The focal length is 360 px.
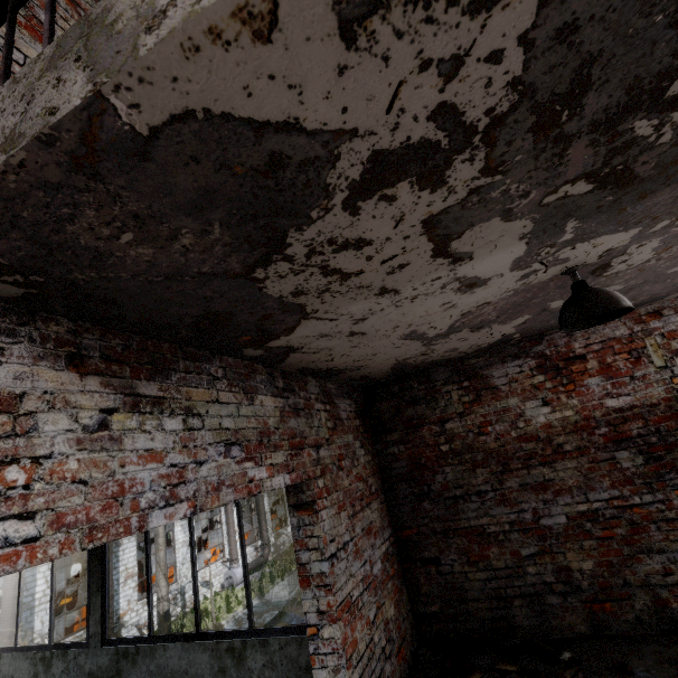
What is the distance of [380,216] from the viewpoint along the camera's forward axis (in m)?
1.44

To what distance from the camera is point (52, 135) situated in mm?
868

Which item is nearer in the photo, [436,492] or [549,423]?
[549,423]

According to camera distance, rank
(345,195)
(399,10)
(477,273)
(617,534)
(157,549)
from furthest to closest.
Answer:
1. (157,549)
2. (617,534)
3. (477,273)
4. (345,195)
5. (399,10)

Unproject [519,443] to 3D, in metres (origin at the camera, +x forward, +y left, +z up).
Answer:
(4.41, -2.23, -1.29)

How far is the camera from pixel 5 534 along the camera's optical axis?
1.27m

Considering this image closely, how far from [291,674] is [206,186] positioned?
4.39m

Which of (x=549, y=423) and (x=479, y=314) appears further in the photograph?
(x=549, y=423)

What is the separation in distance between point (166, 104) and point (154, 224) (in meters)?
0.46

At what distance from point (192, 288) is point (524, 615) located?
4964mm

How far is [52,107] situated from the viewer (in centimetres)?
86

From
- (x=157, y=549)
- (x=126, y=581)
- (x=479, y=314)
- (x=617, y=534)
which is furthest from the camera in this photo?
(x=126, y=581)

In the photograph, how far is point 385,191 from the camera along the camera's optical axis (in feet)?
4.29

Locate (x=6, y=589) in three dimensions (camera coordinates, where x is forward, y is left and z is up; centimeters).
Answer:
(1491, 1356, -1018)

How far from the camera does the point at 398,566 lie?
4.51 m

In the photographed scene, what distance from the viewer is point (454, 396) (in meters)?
4.82

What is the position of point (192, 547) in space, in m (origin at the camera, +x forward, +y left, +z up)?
(4.24, 1.70, -2.43)

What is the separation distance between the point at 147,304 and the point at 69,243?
1.72 ft

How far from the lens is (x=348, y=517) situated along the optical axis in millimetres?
3676

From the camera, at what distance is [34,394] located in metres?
1.48

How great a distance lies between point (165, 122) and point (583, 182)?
5.30 feet

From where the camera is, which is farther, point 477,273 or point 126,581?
point 126,581

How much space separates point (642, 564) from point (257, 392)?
4.38 meters
